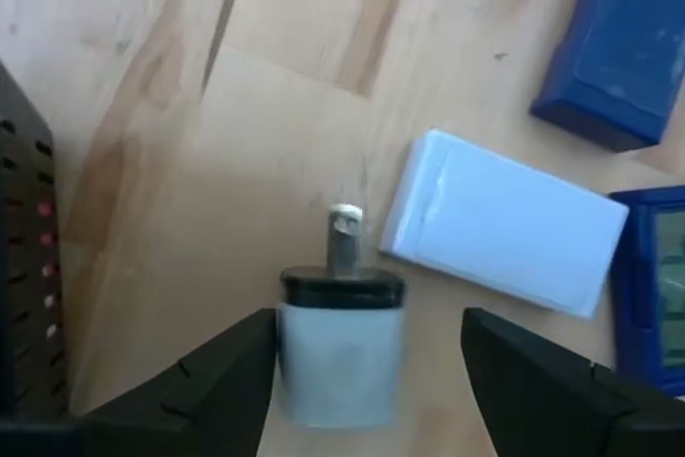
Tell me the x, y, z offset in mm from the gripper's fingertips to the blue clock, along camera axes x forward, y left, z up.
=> 17, -91, 17
